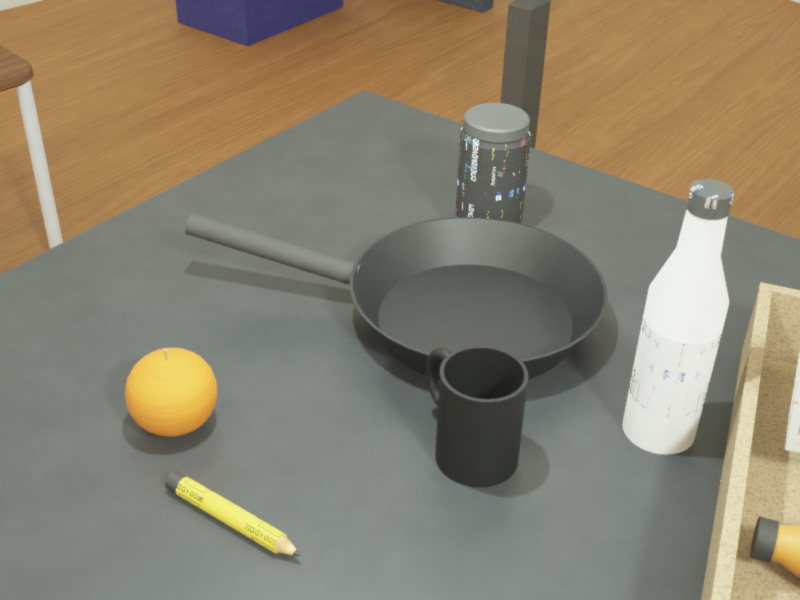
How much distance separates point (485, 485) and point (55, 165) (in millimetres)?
2052

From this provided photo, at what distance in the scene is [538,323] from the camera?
0.98m

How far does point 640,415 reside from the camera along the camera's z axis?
0.83 metres

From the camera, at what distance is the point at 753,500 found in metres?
0.80

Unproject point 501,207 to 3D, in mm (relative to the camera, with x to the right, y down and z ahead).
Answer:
(105, -96, 1063)

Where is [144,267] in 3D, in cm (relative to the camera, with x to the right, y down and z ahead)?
(-26.1, -3.3, 105.0)

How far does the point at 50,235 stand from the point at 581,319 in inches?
57.92

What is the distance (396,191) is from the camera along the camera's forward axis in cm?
118.8

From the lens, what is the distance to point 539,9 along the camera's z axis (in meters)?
2.19

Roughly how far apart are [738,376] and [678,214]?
0.29 m

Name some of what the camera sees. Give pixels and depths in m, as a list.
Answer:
- jar (493, 162): 1.031 m
- mug (476, 424): 0.770 m

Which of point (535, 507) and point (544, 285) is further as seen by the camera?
point (544, 285)

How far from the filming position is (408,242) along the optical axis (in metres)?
1.04

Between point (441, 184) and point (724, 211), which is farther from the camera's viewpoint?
point (441, 184)

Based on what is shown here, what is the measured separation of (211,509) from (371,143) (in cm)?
63.4

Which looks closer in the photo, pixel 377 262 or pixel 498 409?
pixel 498 409

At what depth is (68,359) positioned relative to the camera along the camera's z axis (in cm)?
92.7

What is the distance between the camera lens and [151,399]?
31.74 inches
